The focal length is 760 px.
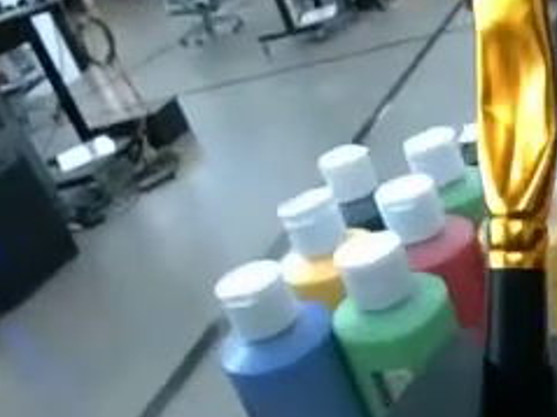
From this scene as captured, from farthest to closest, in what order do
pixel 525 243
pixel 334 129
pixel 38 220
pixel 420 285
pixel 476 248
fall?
pixel 334 129, pixel 38 220, pixel 476 248, pixel 420 285, pixel 525 243

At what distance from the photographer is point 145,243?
334.8 cm

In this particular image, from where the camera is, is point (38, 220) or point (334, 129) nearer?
point (38, 220)

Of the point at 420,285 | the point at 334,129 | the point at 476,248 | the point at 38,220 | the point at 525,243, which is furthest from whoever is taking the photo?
the point at 334,129

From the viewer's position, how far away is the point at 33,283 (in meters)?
3.30

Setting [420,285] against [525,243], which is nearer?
[525,243]

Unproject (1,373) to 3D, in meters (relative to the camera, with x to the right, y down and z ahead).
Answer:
(-0.902, 0.560, 2.756)

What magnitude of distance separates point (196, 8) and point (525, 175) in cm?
622.0

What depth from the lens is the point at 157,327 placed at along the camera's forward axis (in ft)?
8.57

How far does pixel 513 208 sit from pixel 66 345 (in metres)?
2.80

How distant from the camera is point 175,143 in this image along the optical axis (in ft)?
14.81

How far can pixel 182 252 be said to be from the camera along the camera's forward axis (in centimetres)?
311.5

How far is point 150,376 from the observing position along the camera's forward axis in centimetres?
233.9

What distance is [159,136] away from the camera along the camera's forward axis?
14.324 feet

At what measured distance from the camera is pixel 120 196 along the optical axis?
3.99 m

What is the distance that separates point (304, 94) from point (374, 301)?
4.28 m

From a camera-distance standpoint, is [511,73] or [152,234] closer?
[511,73]

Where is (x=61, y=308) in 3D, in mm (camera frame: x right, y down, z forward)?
(-787, 383, 3065)

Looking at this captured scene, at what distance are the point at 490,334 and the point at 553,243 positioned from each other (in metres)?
0.23

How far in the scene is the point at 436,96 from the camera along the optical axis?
11.857ft

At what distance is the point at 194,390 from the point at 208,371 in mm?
80

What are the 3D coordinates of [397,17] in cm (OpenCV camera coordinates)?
(85.8, -136.2, 541.2)

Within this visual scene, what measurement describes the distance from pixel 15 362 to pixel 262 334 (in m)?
2.67
